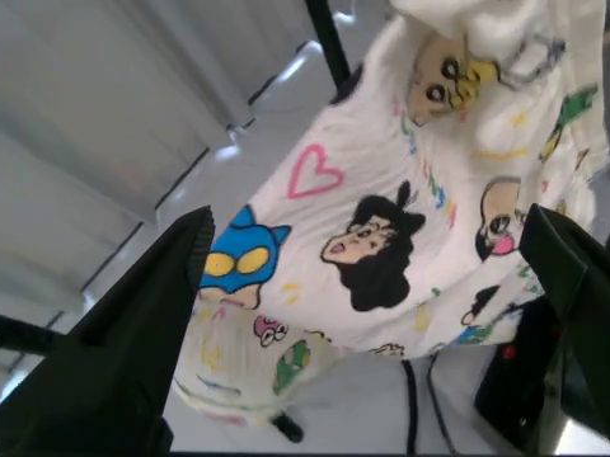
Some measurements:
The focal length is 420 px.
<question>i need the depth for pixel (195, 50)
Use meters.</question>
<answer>1.361 meters</answer>
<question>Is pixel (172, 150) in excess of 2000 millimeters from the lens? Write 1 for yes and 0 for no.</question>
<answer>0</answer>
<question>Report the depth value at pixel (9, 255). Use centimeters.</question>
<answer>128.9 centimeters</answer>
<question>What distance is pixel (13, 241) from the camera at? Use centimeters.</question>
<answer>128.2 centimeters</answer>
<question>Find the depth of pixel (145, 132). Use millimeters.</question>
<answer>1421 millimeters</answer>
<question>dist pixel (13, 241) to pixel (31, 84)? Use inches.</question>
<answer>18.7 inches</answer>
